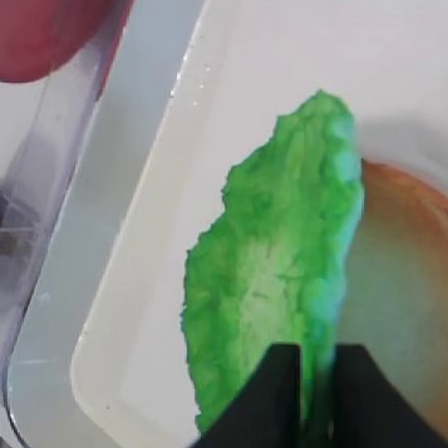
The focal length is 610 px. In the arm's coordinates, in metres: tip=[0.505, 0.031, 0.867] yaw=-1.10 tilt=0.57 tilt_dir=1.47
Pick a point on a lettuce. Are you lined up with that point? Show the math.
Lettuce: at (270, 293)
Going straight down, the gripper lands at: (315, 385)
Gap right in the picture ≈ -0.016 m
Gap up in the picture ≈ 0.016 m
Picture right, in the arm's axes = (cos(yaw), sin(yaw)) = (cos(-1.10), sin(-1.10)) = (0.454, -0.891)
Picture up, in the arm's axes = (-sin(yaw), cos(yaw)) = (0.891, 0.454)
Move = gap right * picture right + gap up * picture up = -0.016 * (0.454, -0.891) + 0.016 * (0.891, 0.454) = (0.007, 0.022) m
Target = tip + move = (0.505, 0.031) + (0.007, 0.022) = (0.512, 0.053) m
Distance to move = sqrt(0.007^2 + 0.022^2) = 0.023 m
Lined up (within 0.02 m)? 0.023 >= 0.02, so no
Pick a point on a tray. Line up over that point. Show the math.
Tray: at (114, 355)
Going straight down, the gripper lands at: (315, 385)
Gap right in the picture ≈ -0.138 m
Gap up in the picture ≈ -0.027 m, after correcting for the viewing angle (in raw pixels, the point is above the landing spot)
Picture right, in the arm's axes = (cos(yaw), sin(yaw)) = (cos(-1.10), sin(-1.10)) = (0.454, -0.891)
Picture up, in the arm's axes = (-sin(yaw), cos(yaw)) = (0.891, 0.454)
Move = gap right * picture right + gap up * picture up = -0.138 * (0.454, -0.891) + (-0.027) * (0.891, 0.454) = (-0.087, 0.111) m
Target = tip + move = (0.505, 0.031) + (-0.087, 0.111) = (0.418, 0.142) m
Distance to move = sqrt((-0.087)^2 + 0.111^2) = 0.141 m
Lined up before moving (within 0.02 m)? 0.141 >= 0.02, so no
